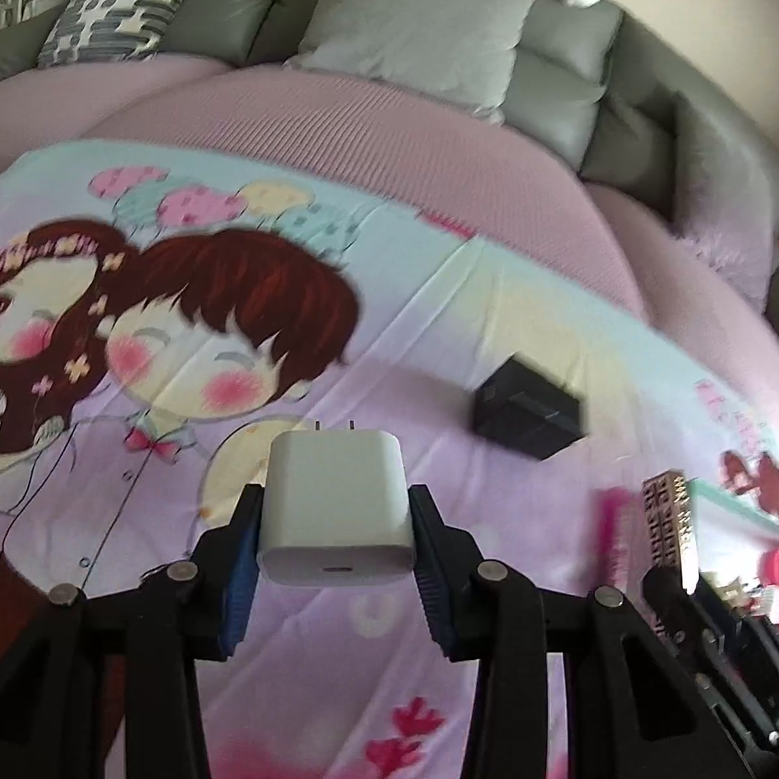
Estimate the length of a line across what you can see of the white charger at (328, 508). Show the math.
Actual size ≈ 3.8 cm
Endpoints: (263, 508), (408, 508)
Size in pixels = 408 - 263 = 145 px
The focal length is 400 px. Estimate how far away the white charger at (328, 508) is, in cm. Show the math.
Distance = focal length * actual size / size in pixels = 400 * 3.8 / 145 = 10.5 cm
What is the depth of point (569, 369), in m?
0.246
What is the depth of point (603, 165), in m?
0.652
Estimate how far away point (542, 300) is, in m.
0.283
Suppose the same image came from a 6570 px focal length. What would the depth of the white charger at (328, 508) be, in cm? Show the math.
Distance = focal length * actual size / size in pixels = 6570 * 3.8 / 145 = 172.2 cm
